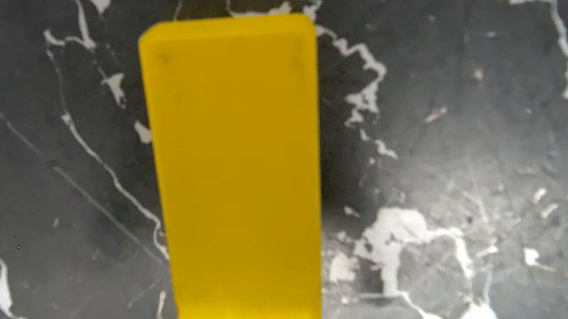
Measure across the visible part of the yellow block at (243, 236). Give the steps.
True span ≈ 2.8 cm
Opposite edges: (168, 240), (320, 233)
Span in pixels = sqrt((320 - 168)^2 + (240 - 233)^2) = 152 px
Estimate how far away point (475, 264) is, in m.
0.100
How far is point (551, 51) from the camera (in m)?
0.084
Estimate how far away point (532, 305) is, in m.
0.102
